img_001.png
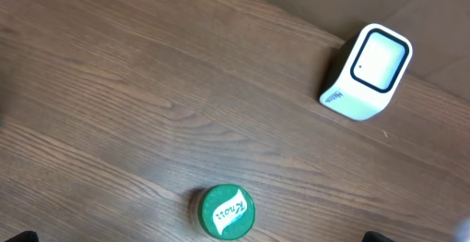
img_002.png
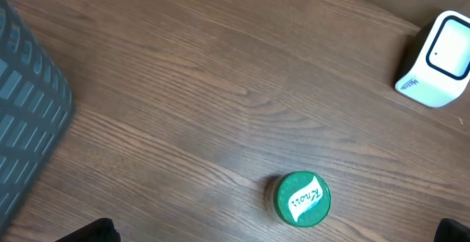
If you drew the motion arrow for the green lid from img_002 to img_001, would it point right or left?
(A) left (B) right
A
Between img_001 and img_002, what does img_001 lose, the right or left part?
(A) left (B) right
A
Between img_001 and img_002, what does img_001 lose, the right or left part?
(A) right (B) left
B
